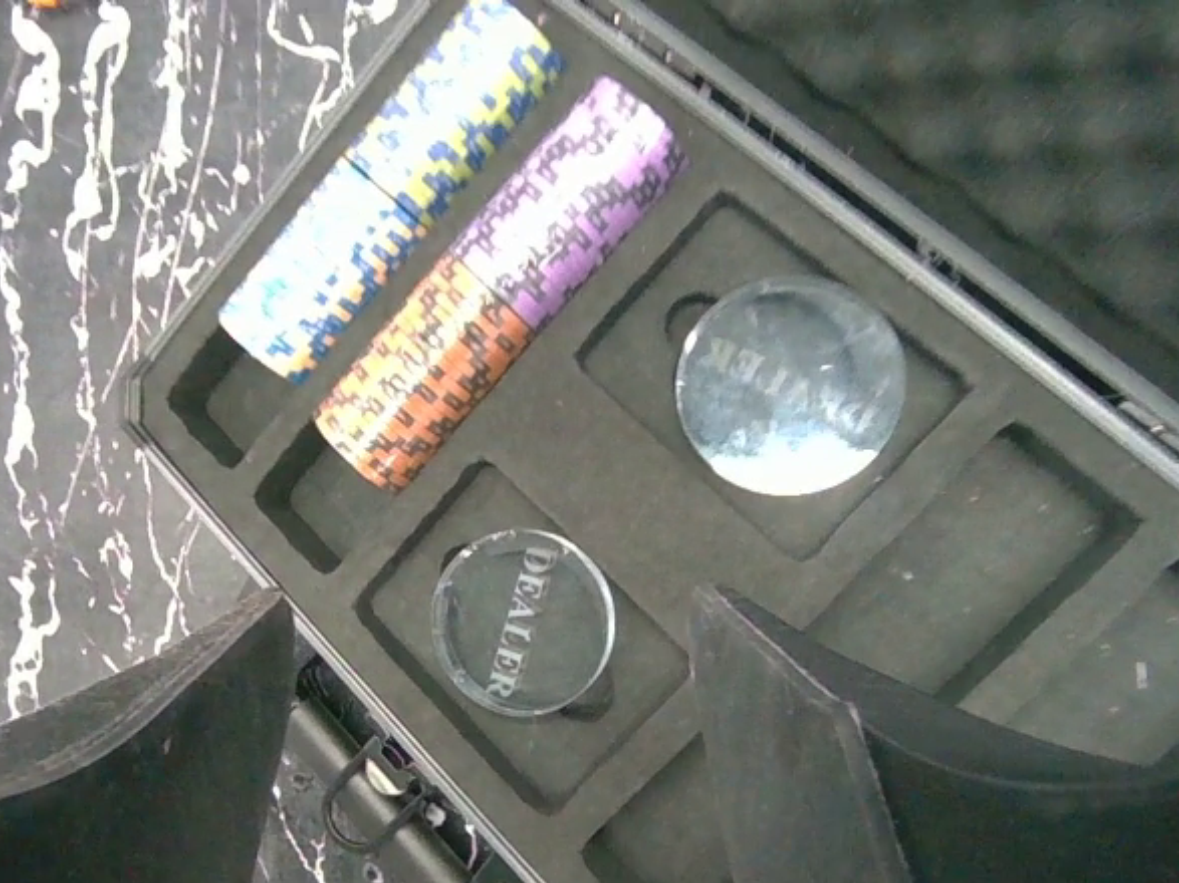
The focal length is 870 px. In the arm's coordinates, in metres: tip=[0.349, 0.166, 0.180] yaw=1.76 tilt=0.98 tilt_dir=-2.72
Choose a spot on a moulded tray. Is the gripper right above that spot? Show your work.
Moulded tray: pixel (1007, 566)
Going straight down, the gripper lands at: (617, 579)
Offset right in the image ≈ 0.108 m
Offset up in the image ≈ 0.002 m
Image right, in the arm's axes = (cos(yaw), sin(yaw)) = (cos(1.76), sin(1.76)) = (-0.188, 0.982)
Image up, in the arm's axes = (-sin(yaw), cos(yaw)) = (-0.982, -0.188)
Move = offset right × image right + offset up × image up = 0.108 × (-0.188, 0.982) + 0.002 × (-0.982, -0.188) = (-0.022, 0.106) m
Target = tip + move = (0.349, 0.166) + (-0.022, 0.106) = (0.327, 0.272) m
Length of the move = √((-0.022)² + 0.106²) = 0.108 m
Lined up (within 0.02 m)? 0.108 ≥ 0.02, so no
